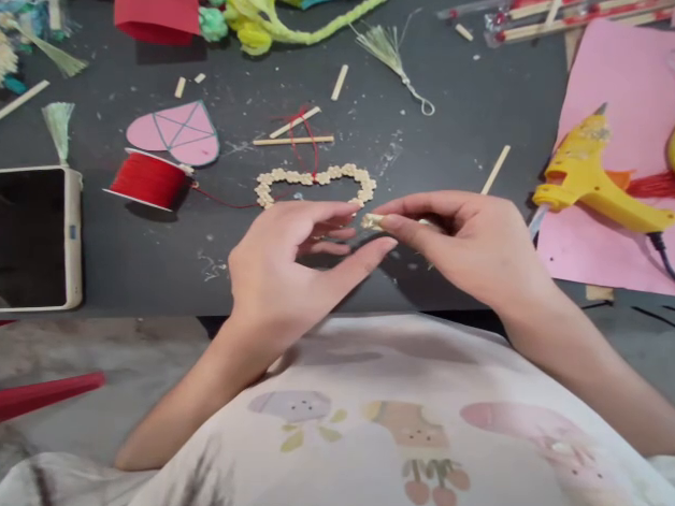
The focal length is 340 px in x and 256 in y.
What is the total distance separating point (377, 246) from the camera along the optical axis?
200 millimetres

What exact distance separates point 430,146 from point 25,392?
3.961 ft

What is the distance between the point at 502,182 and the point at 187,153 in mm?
280

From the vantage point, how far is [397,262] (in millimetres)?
291

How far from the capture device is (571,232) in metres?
0.29

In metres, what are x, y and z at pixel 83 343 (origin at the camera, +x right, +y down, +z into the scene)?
(-0.802, 0.386, 1.073)

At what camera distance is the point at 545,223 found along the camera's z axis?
28.4cm

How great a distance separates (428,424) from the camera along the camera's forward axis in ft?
0.56

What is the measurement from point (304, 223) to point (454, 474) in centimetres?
17.8

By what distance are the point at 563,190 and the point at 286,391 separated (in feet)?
0.93

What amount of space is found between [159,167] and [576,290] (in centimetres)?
37.3

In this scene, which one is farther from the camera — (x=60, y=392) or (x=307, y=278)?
(x=60, y=392)

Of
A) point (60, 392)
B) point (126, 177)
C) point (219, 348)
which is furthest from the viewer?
point (60, 392)

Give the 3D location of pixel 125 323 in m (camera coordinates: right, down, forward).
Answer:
(-0.661, 0.297, 1.063)

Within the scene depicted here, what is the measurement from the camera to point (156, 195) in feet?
0.92

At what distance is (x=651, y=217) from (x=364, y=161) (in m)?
0.24

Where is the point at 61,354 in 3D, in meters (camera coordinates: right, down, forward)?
(-0.878, 0.435, 1.078)

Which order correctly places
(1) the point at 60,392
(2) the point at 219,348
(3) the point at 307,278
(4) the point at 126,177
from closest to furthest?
(3) the point at 307,278 → (2) the point at 219,348 → (4) the point at 126,177 → (1) the point at 60,392

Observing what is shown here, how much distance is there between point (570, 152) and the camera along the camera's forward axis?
0.28m

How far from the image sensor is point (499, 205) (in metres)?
0.19

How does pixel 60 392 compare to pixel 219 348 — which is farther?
pixel 60 392

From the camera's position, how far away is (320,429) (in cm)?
16.3
